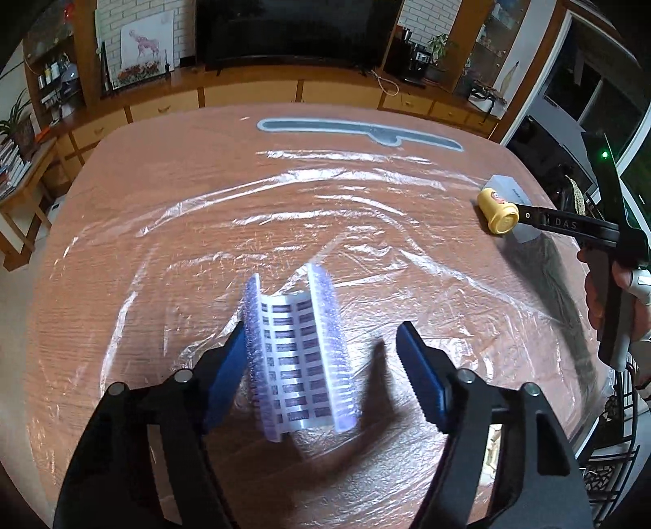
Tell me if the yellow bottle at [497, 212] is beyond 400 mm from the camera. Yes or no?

no

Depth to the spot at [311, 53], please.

1156 mm

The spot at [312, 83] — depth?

1198 mm

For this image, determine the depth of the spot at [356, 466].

94 mm

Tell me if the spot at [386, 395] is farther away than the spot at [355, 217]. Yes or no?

no

